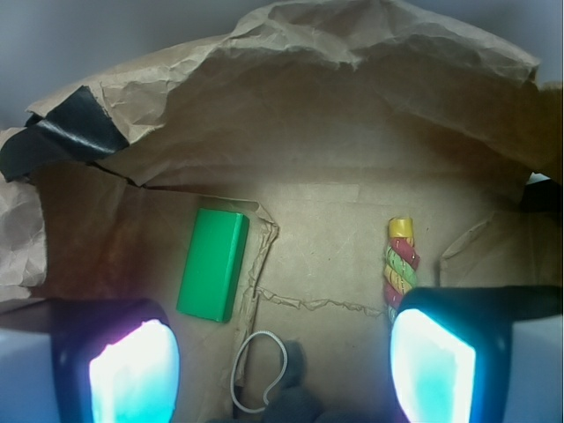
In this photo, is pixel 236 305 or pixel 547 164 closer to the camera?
pixel 547 164

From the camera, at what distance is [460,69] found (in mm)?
95

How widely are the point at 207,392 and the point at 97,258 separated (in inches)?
4.08

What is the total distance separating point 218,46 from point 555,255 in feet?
0.612

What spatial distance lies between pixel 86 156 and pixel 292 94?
88 mm

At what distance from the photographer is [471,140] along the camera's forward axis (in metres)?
0.130

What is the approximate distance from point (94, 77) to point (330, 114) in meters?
0.102

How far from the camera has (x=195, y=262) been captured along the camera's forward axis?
0.167 meters

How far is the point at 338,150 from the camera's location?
0.165 metres

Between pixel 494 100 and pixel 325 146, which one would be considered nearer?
pixel 494 100

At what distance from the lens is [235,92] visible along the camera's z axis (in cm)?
12.8

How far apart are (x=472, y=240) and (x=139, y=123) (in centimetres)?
17.3

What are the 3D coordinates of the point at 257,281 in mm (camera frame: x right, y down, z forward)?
(-6, 39, 174)

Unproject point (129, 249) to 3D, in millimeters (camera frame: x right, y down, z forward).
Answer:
(-91, 22, 189)

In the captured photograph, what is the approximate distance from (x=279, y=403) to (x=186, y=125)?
145 millimetres

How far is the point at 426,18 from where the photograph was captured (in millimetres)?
87

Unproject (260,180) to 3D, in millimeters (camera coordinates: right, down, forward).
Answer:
(-5, -23, 185)

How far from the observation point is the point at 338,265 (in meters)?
0.168

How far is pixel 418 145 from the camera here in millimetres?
150

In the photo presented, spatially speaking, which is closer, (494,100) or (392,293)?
(494,100)

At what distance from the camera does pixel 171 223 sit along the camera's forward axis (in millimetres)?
190
